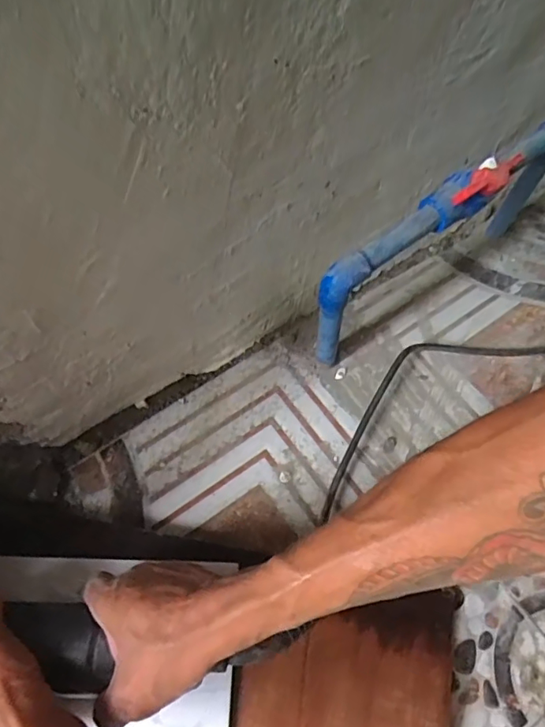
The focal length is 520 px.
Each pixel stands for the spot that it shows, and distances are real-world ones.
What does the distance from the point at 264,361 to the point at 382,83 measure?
0.270m

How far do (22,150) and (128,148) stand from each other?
55 millimetres

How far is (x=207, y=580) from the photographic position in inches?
12.40

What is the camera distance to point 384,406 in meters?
0.511

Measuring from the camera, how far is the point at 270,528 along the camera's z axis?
0.459 m

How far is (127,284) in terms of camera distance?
375 mm

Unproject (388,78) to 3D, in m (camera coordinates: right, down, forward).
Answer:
(0.082, -0.201, 0.375)

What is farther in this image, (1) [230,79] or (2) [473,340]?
(2) [473,340]

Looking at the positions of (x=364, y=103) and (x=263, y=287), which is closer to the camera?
(x=364, y=103)

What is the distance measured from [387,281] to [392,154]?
162mm

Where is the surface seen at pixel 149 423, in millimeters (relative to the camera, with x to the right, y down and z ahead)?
(-120, 60, 510)

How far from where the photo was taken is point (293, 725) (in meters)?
0.370

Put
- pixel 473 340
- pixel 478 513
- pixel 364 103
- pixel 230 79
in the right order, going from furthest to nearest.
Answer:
pixel 473 340
pixel 364 103
pixel 230 79
pixel 478 513

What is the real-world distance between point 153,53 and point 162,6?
0.79 inches

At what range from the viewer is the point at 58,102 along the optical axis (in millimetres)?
253

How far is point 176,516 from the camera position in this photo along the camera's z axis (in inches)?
18.35

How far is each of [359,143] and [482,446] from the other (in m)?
0.271

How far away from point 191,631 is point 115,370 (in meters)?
0.233

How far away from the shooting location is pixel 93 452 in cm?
49.6

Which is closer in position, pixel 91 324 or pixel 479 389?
pixel 91 324

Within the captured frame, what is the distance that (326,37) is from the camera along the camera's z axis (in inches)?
12.35

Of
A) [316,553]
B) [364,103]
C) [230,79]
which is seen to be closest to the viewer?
[316,553]

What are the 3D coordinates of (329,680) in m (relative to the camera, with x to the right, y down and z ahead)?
(0.043, 0.242, 0.382)
